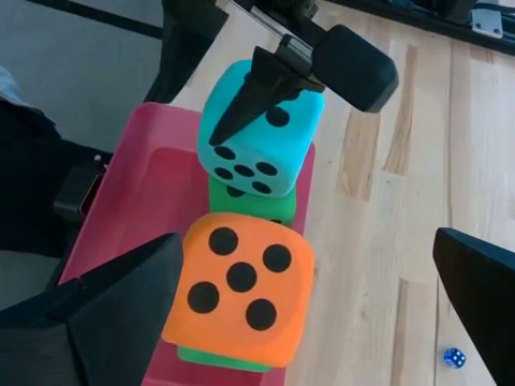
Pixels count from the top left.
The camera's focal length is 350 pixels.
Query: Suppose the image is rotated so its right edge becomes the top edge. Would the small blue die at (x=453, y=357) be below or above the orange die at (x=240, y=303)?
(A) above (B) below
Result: A
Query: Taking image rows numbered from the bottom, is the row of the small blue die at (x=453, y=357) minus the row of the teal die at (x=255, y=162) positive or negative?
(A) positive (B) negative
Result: B
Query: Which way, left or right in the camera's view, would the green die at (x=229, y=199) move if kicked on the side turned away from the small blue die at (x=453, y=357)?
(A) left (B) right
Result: B
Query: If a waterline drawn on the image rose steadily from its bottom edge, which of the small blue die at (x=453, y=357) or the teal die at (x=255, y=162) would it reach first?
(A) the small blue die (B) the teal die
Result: A
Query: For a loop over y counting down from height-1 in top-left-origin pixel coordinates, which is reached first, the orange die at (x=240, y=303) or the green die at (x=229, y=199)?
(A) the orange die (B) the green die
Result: A
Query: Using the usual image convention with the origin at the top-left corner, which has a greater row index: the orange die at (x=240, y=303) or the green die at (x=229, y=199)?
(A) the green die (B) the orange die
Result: B
